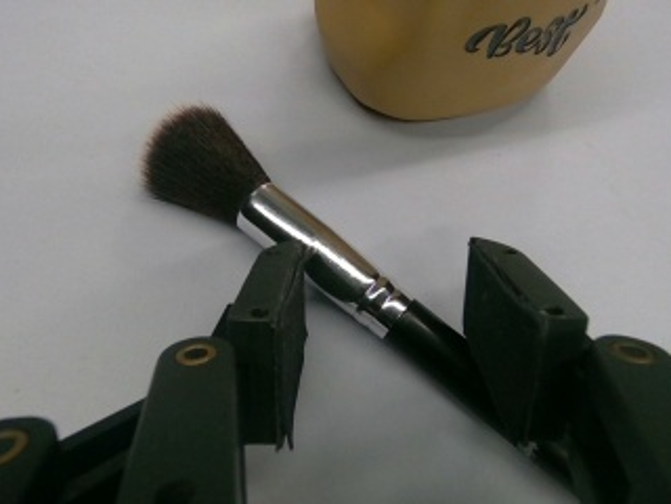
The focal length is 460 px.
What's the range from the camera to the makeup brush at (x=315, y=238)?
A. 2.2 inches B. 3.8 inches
B
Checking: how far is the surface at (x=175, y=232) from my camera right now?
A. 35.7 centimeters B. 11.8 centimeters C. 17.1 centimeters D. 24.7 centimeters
B
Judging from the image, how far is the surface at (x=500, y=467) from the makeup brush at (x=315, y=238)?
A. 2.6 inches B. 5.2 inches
A
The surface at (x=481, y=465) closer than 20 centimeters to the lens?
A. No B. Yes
B
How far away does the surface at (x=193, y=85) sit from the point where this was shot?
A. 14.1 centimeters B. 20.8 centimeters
A
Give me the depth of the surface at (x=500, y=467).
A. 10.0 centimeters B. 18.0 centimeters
A
